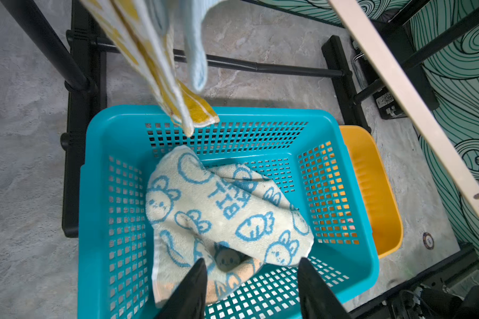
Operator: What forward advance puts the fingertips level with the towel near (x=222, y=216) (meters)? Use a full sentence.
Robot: Along the tool axis, the towel near (x=222, y=216) sits beyond the tool tip by 0.128 m.
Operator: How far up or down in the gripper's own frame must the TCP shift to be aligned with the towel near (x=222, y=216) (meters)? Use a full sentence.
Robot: The TCP, moving up or down in gripper coordinates to center on the towel near (x=222, y=216), needs to go 0.087 m down.
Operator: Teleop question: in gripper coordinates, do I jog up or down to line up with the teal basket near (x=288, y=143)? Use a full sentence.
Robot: To aim directly at the teal basket near (x=288, y=143), the end effector must shift, in its own frame, down.
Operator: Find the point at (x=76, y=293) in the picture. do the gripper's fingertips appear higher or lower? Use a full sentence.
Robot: The gripper's fingertips are higher in the picture.
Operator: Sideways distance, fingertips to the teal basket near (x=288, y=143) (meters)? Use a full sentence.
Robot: Centering the tool tip on the teal basket near (x=288, y=143) calls for a sideways translation of 0.072 m right.
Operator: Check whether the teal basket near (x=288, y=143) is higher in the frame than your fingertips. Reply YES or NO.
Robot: YES.
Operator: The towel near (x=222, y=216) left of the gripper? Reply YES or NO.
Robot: YES
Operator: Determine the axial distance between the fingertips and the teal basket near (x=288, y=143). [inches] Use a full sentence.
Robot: Measured along the approach axis, the fingertips are short of the teal basket near (x=288, y=143) by 10.8 in.
